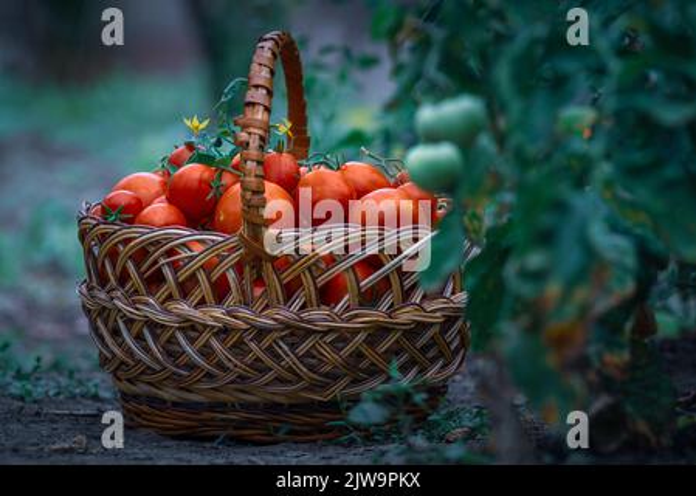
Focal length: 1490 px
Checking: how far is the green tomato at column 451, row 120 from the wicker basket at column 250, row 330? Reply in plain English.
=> It comes to 0.33 m.
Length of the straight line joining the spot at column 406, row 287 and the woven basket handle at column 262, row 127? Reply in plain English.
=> roughly 0.20 m
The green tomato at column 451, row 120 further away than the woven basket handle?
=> Nope.
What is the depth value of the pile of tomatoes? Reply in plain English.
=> The pile of tomatoes sits about 1.47 m away.
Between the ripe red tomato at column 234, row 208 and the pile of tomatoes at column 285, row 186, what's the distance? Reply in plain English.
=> The distance is about 0.08 m.
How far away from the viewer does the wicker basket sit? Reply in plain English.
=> 1.36 m, roughly.
